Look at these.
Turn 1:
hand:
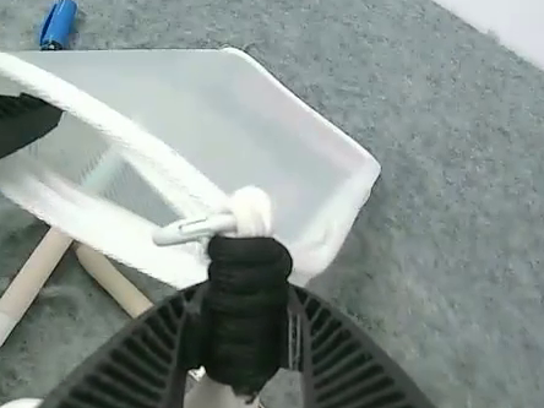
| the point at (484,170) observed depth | 378 millimetres |
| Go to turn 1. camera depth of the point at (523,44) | 458 millimetres |
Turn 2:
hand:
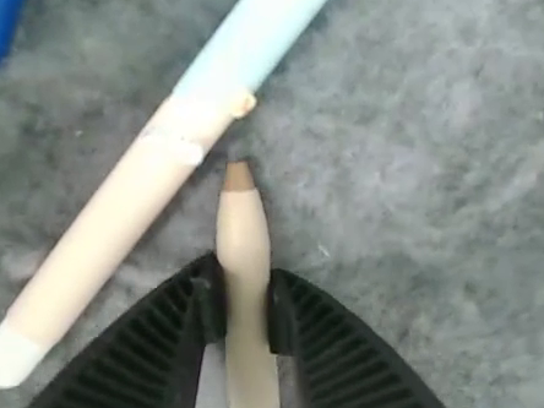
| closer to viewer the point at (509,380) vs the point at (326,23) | the point at (326,23) |
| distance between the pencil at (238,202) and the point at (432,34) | 51 millimetres |
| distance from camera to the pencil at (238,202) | 112 millimetres |
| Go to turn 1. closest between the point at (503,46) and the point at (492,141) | the point at (492,141) |
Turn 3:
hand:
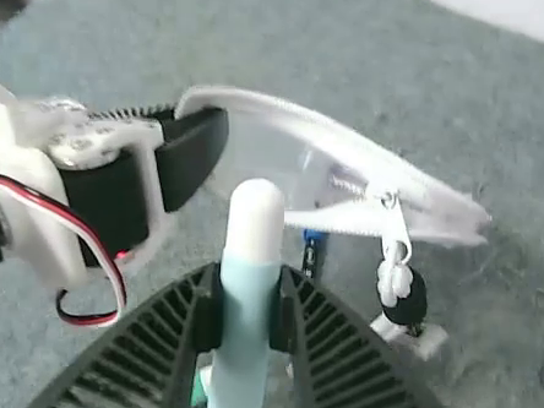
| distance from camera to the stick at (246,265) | 125 millimetres |
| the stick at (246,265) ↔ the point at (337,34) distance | 457 millimetres |
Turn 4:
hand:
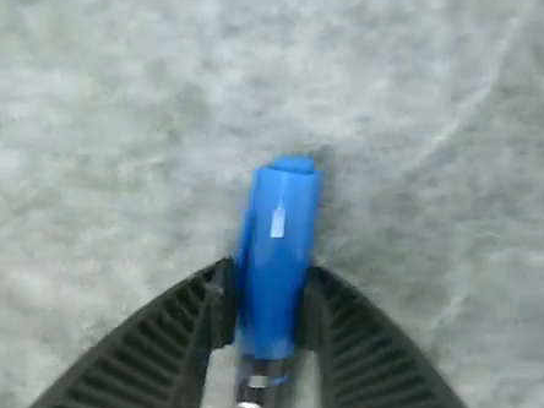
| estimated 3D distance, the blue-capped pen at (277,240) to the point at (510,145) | 52 millimetres |
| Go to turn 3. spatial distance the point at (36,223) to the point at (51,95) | 426 millimetres |
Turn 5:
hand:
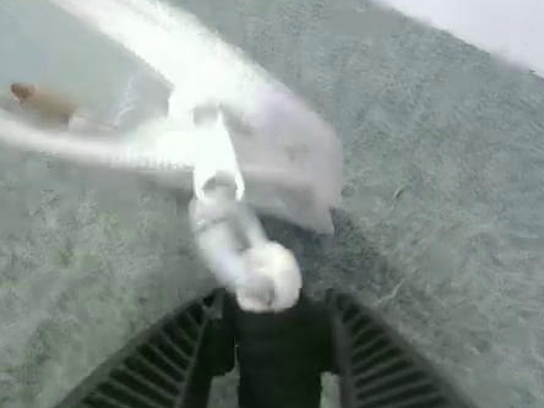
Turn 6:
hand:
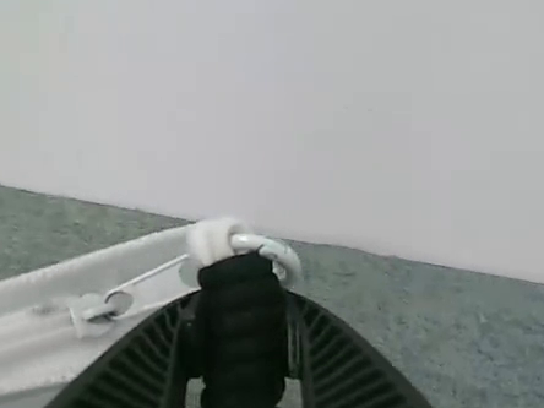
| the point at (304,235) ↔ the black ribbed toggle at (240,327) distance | 356 millimetres |
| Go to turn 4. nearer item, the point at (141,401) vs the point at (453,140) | the point at (141,401) |
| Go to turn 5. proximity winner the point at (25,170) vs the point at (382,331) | the point at (382,331) |
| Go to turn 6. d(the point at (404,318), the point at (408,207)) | 101 millimetres |
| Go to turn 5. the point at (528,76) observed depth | 373 millimetres |
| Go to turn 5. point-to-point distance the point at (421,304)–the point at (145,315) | 134 millimetres |
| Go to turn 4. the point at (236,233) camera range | 123 millimetres |
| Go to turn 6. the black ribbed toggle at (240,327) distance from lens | 118 millimetres |
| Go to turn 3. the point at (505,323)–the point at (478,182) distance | 112 millimetres |
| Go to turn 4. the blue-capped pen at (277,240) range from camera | 118 millimetres |
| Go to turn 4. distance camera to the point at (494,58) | 110 millimetres |
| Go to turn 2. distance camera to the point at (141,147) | 104 millimetres |
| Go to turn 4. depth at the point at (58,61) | 118 millimetres |
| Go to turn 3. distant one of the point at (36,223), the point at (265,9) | the point at (265,9) |
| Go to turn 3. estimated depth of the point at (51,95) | 571 millimetres |
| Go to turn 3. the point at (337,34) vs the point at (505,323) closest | the point at (505,323) |
